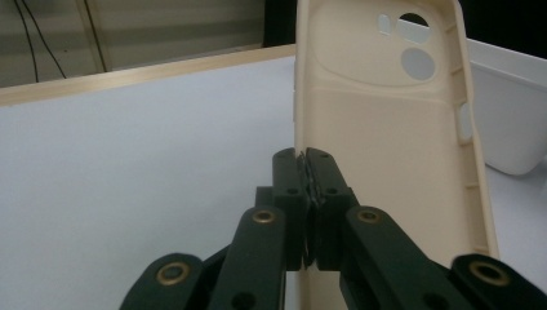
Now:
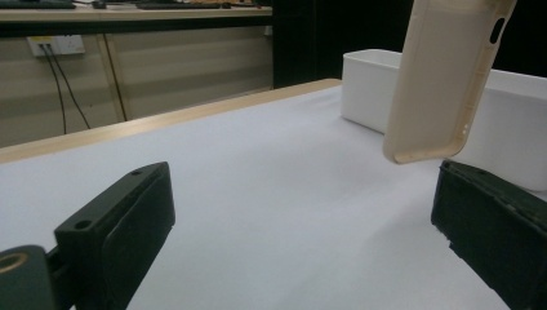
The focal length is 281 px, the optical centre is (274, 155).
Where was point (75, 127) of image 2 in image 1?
[48, 74]
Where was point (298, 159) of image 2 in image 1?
[281, 127]
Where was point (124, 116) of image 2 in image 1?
[103, 65]
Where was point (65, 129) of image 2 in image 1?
[36, 76]
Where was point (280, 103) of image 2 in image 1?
[268, 65]
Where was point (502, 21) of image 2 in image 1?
moved
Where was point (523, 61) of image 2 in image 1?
[520, 36]
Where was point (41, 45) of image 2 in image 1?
out of view
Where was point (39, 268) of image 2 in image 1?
on the gripper
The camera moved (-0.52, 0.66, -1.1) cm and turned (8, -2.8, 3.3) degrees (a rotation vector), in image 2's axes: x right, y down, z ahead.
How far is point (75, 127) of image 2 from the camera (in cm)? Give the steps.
Match in image 1: (48, 74)
Lens distortion: small
With the camera's turn undone = (48, 74) rotated by (-8, 2.8, -3.3) degrees = (72, 129)
Shift in x = 72 - 75 = -3 px, too small to triangulate
Depth ≈ 126.0 cm
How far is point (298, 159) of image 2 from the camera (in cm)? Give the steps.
Match in image 1: (281, 127)
Lens distortion: small
With the camera's turn undone = (281, 127) rotated by (-8, 2.8, -3.3) degrees = (294, 166)
Shift in y = 166 - 159 = 7 px, too small to triangulate
Depth ≈ 33.2 cm
